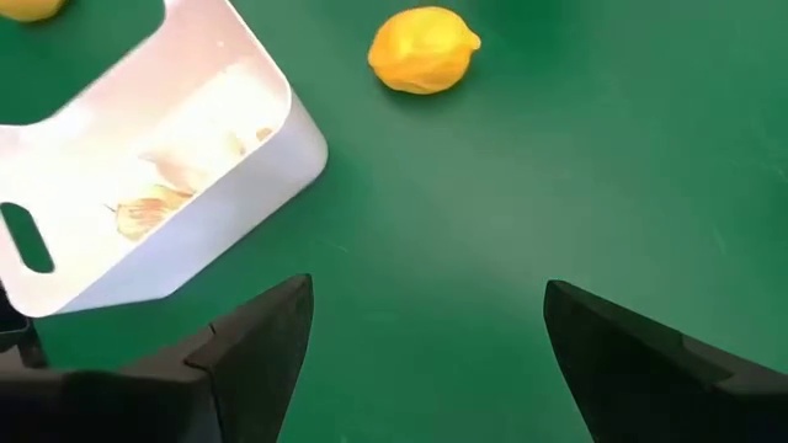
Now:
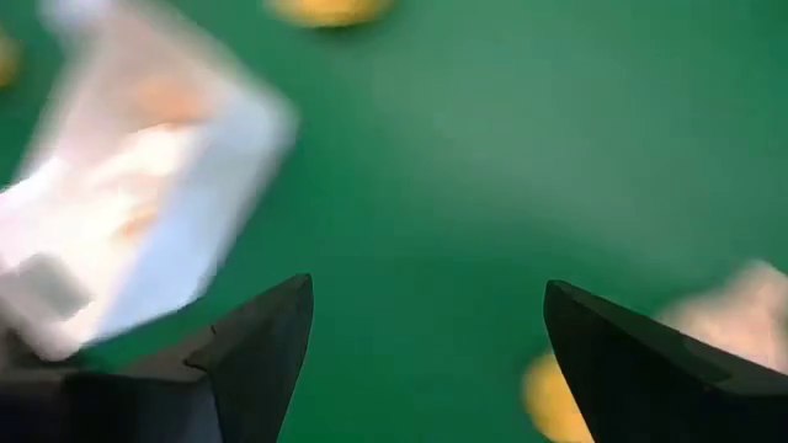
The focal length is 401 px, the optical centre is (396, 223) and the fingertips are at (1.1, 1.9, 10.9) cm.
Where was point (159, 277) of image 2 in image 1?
[154, 268]
